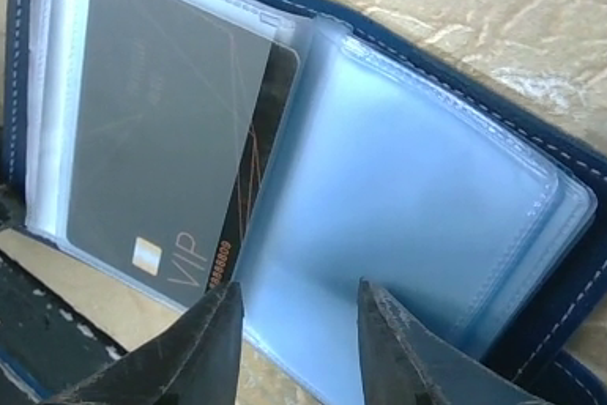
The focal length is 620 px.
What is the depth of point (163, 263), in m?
0.177
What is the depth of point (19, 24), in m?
0.158
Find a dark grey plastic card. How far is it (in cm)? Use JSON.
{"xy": [172, 74], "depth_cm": 14.7}
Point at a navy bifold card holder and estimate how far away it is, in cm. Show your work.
Location: (215, 125)
Opposite edges: (8, 20), (563, 343)
Size in the image = √((563 − 8)² + (343 − 20)²) = 642 px
True size ≈ 15.3 cm
Depth = focal length × true size / size in the image = 620 × 15.3 / 642 = 14.8 cm
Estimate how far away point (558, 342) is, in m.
0.124
